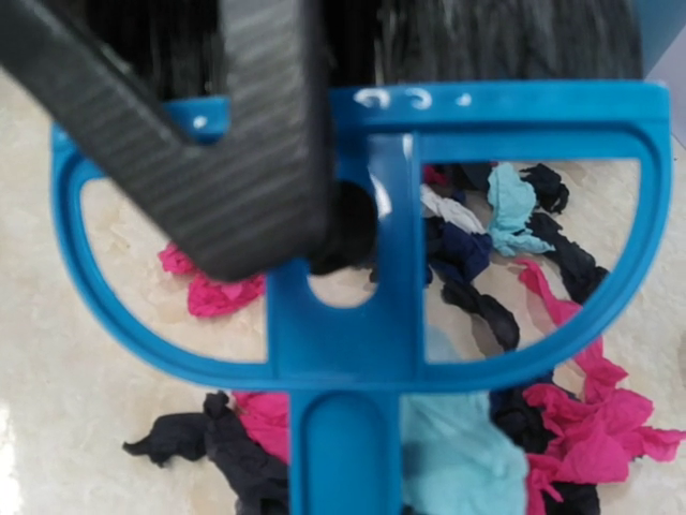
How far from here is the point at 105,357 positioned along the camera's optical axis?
29.6 cm

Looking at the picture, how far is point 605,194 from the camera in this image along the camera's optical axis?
1.537 ft

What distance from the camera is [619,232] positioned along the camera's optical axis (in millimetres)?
442

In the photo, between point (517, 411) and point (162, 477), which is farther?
point (517, 411)

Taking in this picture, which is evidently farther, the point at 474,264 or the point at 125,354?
the point at 474,264

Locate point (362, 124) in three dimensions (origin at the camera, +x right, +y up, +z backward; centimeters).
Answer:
(0.4, 2.0, -8.2)

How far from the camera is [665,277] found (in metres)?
0.423

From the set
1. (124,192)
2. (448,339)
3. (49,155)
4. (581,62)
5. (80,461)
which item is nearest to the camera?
(124,192)

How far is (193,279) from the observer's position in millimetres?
337

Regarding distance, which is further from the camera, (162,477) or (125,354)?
(125,354)

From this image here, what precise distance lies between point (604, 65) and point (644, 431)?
26.8 centimetres

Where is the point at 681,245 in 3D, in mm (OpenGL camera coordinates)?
(315, 12, -452)

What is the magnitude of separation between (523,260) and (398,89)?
13.04 inches

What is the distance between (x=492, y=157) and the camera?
84 mm

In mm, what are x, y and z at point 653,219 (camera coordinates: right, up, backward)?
(49, 6, -77)

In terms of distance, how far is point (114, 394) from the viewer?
28.5 centimetres

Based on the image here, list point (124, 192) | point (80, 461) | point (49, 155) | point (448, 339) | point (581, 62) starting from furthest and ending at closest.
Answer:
point (49, 155)
point (448, 339)
point (80, 461)
point (581, 62)
point (124, 192)

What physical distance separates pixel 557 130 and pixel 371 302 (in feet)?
0.131

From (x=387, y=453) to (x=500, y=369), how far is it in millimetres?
22

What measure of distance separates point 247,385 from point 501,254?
0.337 metres

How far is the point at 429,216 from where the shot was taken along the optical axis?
0.384 metres

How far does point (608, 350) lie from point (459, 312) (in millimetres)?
117

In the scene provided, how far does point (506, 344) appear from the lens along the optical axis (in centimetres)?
33.2
